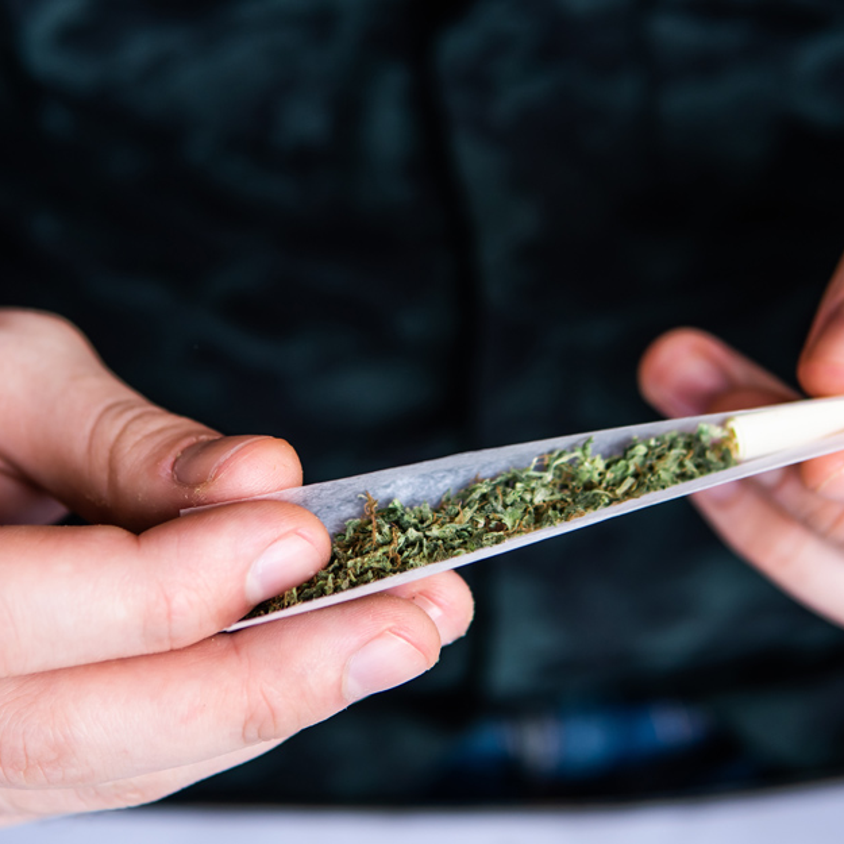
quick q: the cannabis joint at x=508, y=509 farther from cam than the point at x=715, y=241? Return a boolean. false
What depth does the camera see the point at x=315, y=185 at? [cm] Around 21.2 cm.
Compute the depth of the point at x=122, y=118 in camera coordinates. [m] It's 0.206 m away.
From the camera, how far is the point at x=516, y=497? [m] I'd estimate 0.145 m.
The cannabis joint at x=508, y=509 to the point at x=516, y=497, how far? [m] They're about 0.003 m apart.
